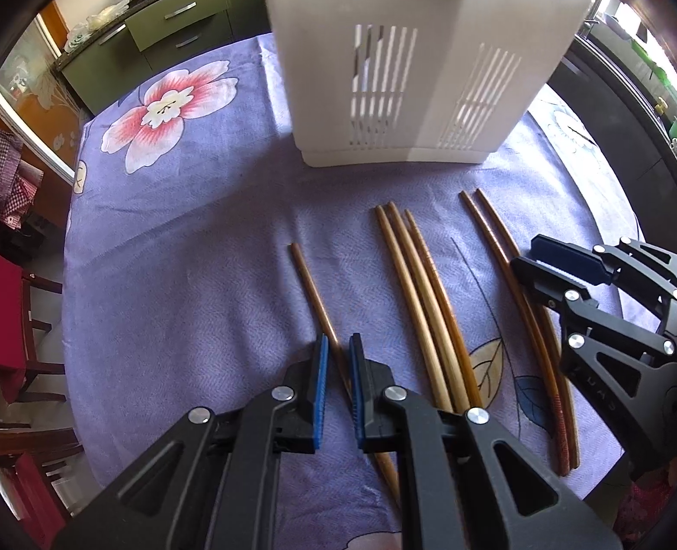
depth from camera for the purple tabletop @ x=188, y=262
I need it in mm. A rough figure will do. Format: JSON
=> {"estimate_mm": 139}
How far is the lone chopstick @ x=313, y=293 from pixel x=311, y=246? I need it in mm. A rough figure will do. Format: JSON
=> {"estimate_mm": 26}
How far does the camera sit from the lone chopstick @ x=313, y=293? I need it in mm. A rough figure will do. Format: JSON
=> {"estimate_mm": 134}
Which is nearer to us in this shot, pixel x=401, y=239 or the white slotted holder @ x=417, y=76? Format: JSON
=> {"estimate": "white slotted holder @ x=417, y=76"}
Say which is more distant from the camera: pixel x=283, y=133 or pixel x=508, y=435. Format: JSON
=> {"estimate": "pixel x=283, y=133"}
How far off is pixel x=542, y=140 from whoever took this picture? I need it in mm. A rough figure will do. Format: JSON
=> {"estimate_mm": 174}
Camera distance of pixel x=217, y=375? I need it in mm. A rough figure will do. Format: JSON
=> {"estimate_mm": 123}
